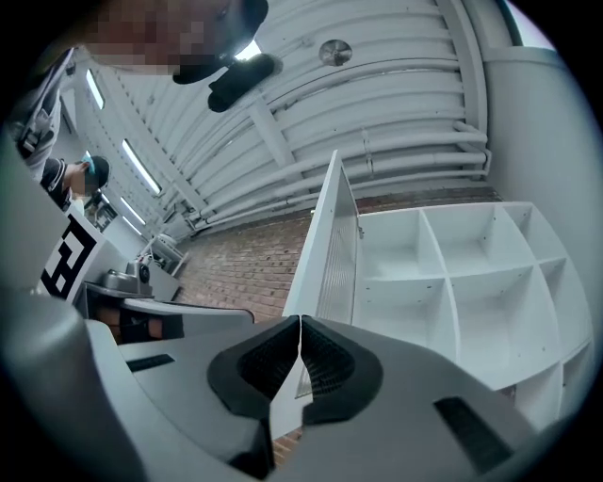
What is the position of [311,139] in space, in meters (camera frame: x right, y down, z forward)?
(0.102, -1.065, 1.267)

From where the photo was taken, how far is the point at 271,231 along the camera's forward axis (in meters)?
1.49

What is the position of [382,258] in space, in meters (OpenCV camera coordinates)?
(0.430, 0.077, 0.690)

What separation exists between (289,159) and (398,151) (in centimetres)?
110.0

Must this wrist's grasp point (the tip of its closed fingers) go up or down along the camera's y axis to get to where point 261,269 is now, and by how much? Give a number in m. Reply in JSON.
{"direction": "down", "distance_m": 0.163}

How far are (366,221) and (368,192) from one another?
0.75 m

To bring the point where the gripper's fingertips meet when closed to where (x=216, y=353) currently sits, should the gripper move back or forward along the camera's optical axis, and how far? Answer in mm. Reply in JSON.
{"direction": "back", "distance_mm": 53}

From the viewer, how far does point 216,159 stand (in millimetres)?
1657

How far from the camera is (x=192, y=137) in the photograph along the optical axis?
140.9 centimetres

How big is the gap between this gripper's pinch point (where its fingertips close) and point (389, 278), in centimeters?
39.7

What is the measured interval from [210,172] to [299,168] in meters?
1.61

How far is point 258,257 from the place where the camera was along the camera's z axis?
1.28 metres

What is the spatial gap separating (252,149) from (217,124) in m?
0.56

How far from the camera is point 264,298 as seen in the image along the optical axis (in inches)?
36.88

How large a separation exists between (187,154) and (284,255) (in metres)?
2.22

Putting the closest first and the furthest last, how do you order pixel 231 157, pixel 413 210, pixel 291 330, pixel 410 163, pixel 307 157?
pixel 291 330
pixel 413 210
pixel 410 163
pixel 307 157
pixel 231 157

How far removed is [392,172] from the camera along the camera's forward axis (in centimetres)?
98.0

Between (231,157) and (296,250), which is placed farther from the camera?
(231,157)

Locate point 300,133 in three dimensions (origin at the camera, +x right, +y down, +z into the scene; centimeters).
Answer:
(-1.4, -112.8, 123.9)

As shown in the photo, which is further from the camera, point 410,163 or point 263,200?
point 263,200

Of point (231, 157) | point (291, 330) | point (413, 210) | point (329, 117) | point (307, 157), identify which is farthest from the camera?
point (231, 157)

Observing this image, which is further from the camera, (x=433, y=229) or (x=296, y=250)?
(x=296, y=250)

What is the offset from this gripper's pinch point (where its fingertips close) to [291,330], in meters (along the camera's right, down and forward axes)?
(0.000, 0.011, -0.011)

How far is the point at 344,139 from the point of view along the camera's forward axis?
1.19 m

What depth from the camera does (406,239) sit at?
0.63m

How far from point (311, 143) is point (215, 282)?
1.75 metres

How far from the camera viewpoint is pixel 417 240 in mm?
573
